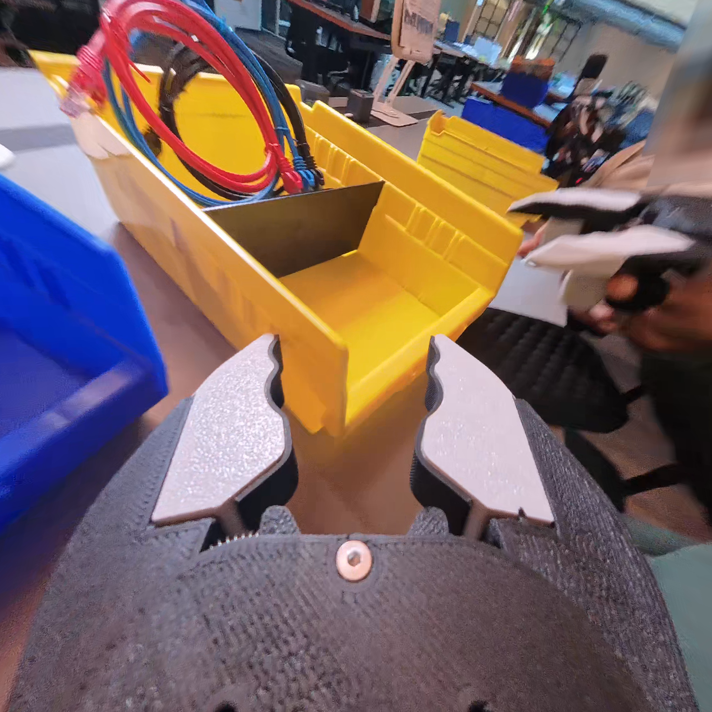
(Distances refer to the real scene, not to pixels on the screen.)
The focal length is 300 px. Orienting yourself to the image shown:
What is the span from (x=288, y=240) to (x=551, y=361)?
26.9 cm

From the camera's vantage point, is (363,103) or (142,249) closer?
(142,249)

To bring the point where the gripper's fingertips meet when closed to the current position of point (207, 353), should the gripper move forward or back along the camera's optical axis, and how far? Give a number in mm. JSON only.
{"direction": "forward", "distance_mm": 64}

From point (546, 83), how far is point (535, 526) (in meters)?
2.90

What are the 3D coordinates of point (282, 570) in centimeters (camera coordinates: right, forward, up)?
(-1.2, 4.8, -3.5)

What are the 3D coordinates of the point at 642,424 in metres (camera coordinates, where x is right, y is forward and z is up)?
(1.507, 1.569, -0.361)

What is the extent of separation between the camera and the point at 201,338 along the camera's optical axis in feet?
0.71

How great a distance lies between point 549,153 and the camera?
776mm

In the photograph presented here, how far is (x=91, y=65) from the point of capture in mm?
166

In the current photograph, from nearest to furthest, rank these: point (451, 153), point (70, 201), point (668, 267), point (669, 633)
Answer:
point (669, 633) → point (668, 267) → point (70, 201) → point (451, 153)

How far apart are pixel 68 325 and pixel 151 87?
8.09 inches

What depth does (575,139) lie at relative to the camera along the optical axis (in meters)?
0.72

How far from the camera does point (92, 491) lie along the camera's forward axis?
0.14 metres

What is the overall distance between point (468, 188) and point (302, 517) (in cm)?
69.4

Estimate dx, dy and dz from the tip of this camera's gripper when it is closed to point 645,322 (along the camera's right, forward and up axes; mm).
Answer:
(240, 103, 19)

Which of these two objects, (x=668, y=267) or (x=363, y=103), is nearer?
(x=668, y=267)

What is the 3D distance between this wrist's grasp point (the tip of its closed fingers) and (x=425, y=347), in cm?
6.2

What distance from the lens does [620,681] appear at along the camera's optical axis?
3.9 centimetres

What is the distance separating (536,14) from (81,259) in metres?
7.30

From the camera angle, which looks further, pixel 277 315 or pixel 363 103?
pixel 363 103

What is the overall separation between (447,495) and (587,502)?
0.093 ft

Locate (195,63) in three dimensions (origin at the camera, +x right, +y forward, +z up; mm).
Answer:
(-111, 208, 203)

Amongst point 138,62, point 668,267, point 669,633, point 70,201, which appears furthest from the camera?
point 70,201

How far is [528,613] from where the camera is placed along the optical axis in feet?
0.14

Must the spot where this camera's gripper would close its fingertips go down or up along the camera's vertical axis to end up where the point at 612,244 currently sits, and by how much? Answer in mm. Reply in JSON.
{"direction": "up", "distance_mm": 65}

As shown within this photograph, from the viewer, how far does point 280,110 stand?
0.23 metres

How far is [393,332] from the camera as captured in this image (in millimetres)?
269
